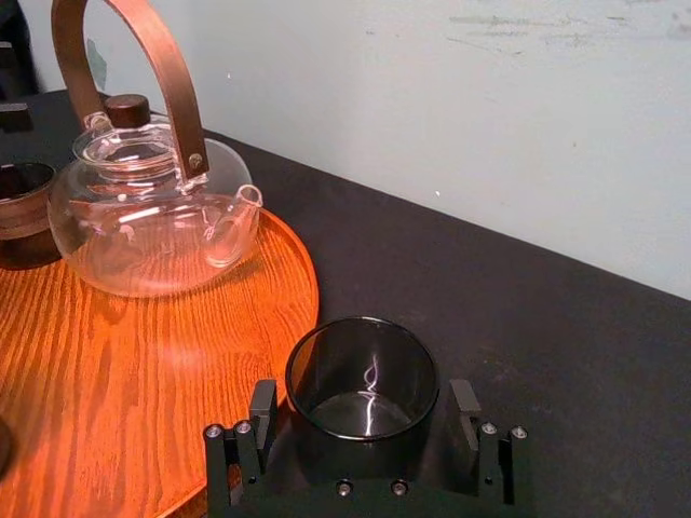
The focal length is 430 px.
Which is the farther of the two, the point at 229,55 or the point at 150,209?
the point at 229,55

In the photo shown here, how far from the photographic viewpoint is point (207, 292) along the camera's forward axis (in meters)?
0.305

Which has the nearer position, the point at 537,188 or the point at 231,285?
the point at 231,285

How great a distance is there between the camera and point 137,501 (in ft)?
0.624

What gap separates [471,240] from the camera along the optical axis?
1.201ft

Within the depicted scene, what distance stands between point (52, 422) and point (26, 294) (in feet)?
0.426

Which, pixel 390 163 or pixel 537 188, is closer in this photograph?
pixel 537 188

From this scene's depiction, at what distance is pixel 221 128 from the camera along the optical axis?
1.869 ft

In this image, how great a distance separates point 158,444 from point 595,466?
0.217 m

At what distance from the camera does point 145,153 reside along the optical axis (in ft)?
0.889

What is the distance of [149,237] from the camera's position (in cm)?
26.8

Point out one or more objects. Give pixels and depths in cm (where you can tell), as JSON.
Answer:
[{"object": "glass", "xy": [362, 368]}, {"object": "wooden tray", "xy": [131, 357], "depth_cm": 25.8}, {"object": "table", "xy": [540, 325], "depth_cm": 28.4}, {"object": "teapot", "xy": [152, 216], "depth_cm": 26.5}]

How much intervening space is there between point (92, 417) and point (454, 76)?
34.4 cm

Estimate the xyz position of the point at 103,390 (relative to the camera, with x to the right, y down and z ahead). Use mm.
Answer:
(-138, 70, 238)

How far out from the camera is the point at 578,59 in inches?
11.24

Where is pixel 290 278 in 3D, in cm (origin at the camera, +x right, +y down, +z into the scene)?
(-4.2, 1.0, 31.7)

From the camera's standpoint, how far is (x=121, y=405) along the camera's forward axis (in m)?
0.230

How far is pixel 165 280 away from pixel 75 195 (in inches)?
3.08
